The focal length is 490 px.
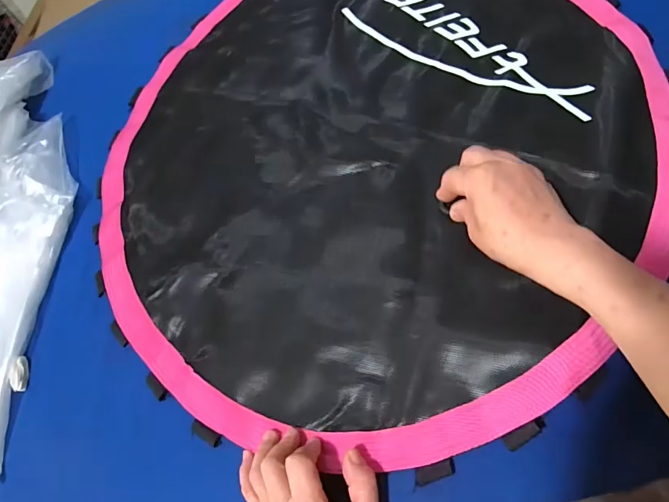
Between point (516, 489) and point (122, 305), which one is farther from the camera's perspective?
point (122, 305)

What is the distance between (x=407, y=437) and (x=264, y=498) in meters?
0.138

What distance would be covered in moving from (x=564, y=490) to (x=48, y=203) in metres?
0.737

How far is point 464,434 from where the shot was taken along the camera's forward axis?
1.224 ft

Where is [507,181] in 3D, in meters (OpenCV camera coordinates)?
(0.134, -0.057, 0.363)

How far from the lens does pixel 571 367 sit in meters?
0.356

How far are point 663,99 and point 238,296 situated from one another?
1.728 ft

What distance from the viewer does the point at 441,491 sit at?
0.377 metres

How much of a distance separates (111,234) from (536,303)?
1.681 feet

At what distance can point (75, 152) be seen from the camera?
701mm

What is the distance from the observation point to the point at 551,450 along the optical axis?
1.166 feet

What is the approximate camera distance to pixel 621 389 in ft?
1.149

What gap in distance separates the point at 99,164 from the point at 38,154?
0.155m

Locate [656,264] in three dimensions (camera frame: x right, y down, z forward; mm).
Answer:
(294, 7, 376)

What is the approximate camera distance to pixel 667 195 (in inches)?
15.64

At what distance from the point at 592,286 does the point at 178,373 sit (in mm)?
404

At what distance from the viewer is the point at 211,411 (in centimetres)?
45.6

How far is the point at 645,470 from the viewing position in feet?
1.140

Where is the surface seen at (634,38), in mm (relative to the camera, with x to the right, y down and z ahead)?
(349, -278, 472)
